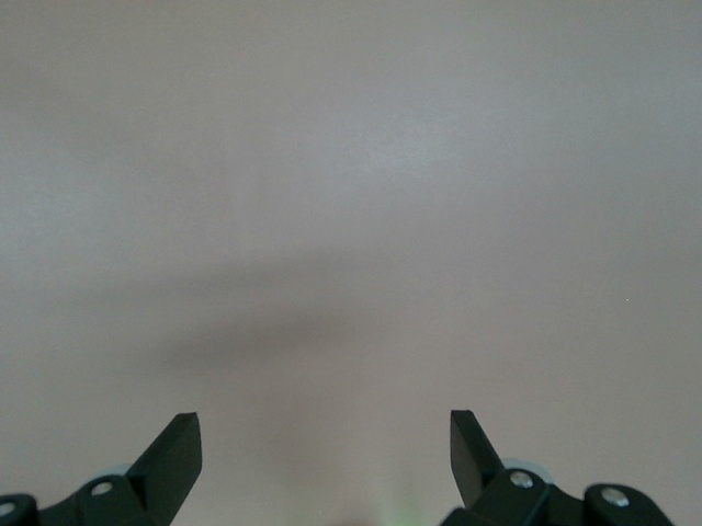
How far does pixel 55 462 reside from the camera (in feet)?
2.228

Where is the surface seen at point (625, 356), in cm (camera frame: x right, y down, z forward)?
(42.4, 14.4, 65.6)

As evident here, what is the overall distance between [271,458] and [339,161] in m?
0.479

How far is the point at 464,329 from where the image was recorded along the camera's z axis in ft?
2.121

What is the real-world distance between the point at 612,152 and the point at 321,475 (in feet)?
2.169

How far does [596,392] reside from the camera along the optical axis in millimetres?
666

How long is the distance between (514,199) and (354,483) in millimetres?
513

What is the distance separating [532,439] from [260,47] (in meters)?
0.720

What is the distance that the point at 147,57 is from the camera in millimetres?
575

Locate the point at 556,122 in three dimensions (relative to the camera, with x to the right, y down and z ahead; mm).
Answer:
(286, -201, 594)

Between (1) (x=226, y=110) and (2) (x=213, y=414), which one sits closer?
(1) (x=226, y=110)

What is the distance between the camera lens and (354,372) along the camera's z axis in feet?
2.154

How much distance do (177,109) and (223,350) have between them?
14.02 inches

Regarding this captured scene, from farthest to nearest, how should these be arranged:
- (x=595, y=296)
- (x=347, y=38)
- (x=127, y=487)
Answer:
1. (x=595, y=296)
2. (x=347, y=38)
3. (x=127, y=487)

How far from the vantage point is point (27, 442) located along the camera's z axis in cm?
67.2

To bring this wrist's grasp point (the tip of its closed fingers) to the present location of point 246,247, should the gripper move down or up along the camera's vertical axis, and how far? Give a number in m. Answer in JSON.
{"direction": "up", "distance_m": 0.086}

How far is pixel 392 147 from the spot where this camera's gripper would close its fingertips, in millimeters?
494

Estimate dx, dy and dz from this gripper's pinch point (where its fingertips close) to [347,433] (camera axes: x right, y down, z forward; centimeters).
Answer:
(0.0, 20.9, 50.9)

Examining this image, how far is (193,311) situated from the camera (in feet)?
2.090

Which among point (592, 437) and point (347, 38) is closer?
point (347, 38)

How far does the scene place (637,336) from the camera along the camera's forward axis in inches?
25.62

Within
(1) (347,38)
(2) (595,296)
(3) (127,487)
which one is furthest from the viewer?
(2) (595,296)

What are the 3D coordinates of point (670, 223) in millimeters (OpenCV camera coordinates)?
(467, -62, 619)

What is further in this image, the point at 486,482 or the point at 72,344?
the point at 72,344

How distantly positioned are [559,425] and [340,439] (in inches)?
13.87

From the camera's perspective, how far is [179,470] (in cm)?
13.1

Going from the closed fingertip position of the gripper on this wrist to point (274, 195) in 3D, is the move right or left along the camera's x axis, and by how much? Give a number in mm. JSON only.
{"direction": "left", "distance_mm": 103}
